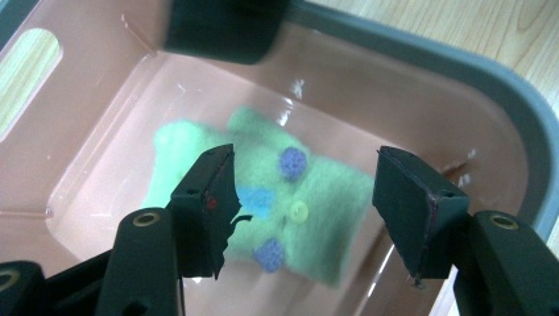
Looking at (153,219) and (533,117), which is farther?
(533,117)

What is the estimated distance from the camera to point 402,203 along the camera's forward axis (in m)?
0.09

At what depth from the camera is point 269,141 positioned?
14.7 centimetres

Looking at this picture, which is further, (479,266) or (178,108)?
(178,108)

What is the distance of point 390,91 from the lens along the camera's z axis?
130 mm

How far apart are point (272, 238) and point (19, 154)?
0.18m

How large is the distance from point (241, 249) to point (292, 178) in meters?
0.04

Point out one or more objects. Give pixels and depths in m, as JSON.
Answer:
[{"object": "pink bin", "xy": [396, 84], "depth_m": 0.124}, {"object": "green knitted glove", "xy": [317, 191], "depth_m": 0.139}]

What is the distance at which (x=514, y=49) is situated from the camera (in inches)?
6.93

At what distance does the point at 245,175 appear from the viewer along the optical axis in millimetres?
143

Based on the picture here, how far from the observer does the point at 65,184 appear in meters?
0.22

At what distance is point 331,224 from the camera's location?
0.14 meters

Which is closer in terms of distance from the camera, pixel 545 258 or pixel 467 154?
pixel 545 258

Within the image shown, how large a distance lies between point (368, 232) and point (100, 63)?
0.726 feet

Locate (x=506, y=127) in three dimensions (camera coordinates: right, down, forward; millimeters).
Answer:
(81, -11, 99)

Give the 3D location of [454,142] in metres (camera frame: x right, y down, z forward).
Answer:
(0.082, -0.007, 0.133)

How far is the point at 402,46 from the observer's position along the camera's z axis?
0.340 ft

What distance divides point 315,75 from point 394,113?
0.149 feet
